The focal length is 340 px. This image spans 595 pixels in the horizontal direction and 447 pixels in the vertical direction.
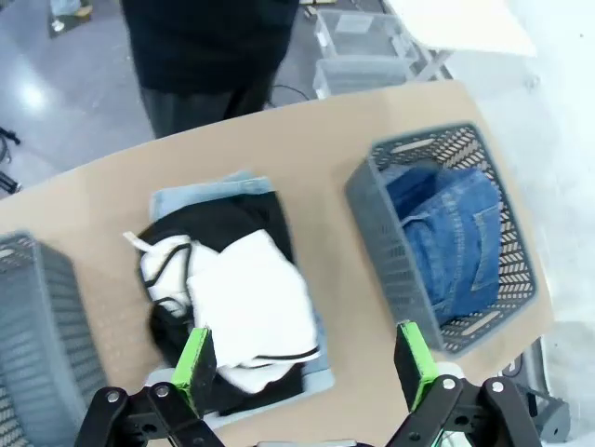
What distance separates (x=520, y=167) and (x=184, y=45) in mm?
1787

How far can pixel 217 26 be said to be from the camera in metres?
0.447

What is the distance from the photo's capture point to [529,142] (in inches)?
56.83

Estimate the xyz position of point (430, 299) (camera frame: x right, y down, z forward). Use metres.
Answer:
(0.186, 0.103, 0.430)

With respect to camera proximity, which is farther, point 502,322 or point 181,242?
point 502,322

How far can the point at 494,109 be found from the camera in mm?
1606

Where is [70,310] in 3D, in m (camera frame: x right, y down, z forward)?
(-0.294, 0.112, 0.359)

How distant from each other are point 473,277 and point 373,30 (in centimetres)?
187.8

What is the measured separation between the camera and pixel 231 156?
505mm

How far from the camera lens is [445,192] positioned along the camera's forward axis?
1.383 feet

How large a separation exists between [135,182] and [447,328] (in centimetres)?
54.0

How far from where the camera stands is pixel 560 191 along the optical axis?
1329 mm

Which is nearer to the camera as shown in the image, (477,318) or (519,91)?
(477,318)

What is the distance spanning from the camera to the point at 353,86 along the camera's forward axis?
5.248 ft

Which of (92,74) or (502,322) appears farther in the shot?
(92,74)

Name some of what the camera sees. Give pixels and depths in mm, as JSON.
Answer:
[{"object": "pale denim shorts", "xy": [200, 191], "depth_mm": 421}, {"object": "dark blue denim", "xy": [451, 237], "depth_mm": 406}, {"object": "empty grey basket", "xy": [28, 335], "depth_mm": 373}]

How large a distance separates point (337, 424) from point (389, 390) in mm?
98

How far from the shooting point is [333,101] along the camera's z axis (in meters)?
0.566
